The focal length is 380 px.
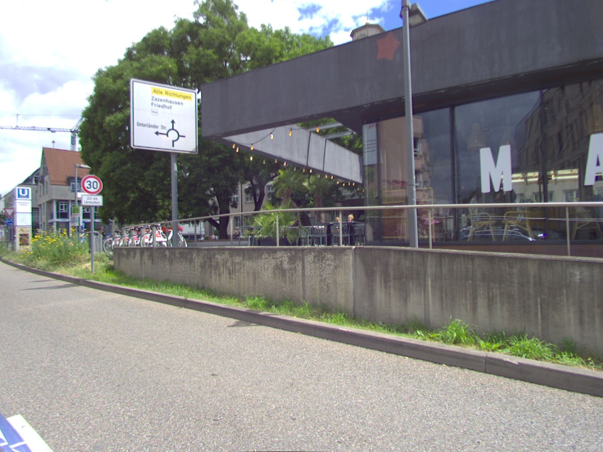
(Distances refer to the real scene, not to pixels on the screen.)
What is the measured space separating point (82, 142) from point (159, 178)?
955 centimetres

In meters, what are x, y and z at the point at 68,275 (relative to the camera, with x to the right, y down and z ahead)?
(-7.35, 1.51, 11.57)

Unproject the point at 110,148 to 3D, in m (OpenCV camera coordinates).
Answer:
(-13.83, -5.41, 26.61)

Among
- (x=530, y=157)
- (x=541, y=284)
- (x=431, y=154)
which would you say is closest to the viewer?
(x=541, y=284)

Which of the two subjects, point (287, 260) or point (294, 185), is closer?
point (287, 260)

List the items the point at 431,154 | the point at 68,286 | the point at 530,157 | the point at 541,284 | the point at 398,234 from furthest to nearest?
the point at 530,157 → the point at 68,286 → the point at 431,154 → the point at 398,234 → the point at 541,284

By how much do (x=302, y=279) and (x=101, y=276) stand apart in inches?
315

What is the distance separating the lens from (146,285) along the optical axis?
9244 millimetres

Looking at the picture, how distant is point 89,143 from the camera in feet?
99.7

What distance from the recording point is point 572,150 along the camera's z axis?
11393 millimetres

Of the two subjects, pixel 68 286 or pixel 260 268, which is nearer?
pixel 260 268

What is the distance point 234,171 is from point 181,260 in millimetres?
15348

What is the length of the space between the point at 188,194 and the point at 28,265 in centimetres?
947

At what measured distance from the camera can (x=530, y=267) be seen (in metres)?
4.09

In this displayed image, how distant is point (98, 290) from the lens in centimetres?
924

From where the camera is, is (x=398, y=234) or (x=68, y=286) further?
(x=68, y=286)

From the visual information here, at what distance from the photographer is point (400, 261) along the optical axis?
502 centimetres

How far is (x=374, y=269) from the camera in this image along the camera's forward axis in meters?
5.30

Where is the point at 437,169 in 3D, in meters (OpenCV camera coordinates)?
(4.03, -1.64, 11.37)

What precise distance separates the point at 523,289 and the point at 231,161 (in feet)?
66.5

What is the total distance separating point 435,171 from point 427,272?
7448mm

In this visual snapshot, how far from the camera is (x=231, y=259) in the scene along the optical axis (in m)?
7.53

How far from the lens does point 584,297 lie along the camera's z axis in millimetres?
3827
